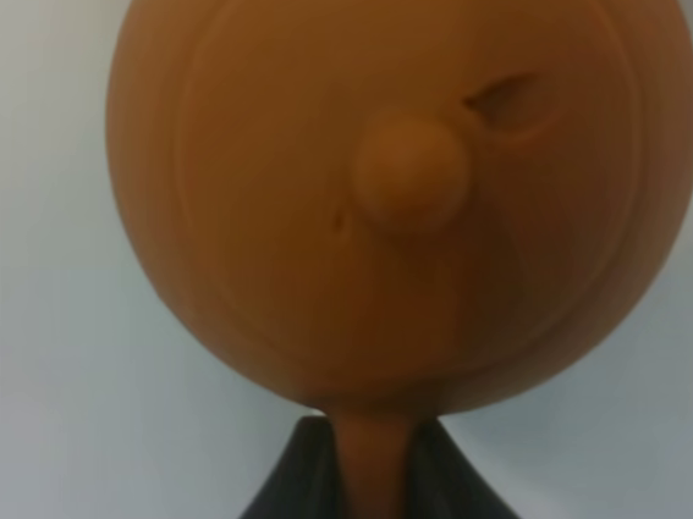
Query: Which would the camera see as farther away: pixel (x=441, y=457) or pixel (x=680, y=419)?
Result: It's pixel (x=680, y=419).
Query: Is it pixel (x=469, y=512) or pixel (x=692, y=414) that's closer to the camera?
Result: Pixel (x=469, y=512) is nearer.
Query: From this vantage point, how far off is pixel (x=539, y=517)? Round it.
Result: 24cm.
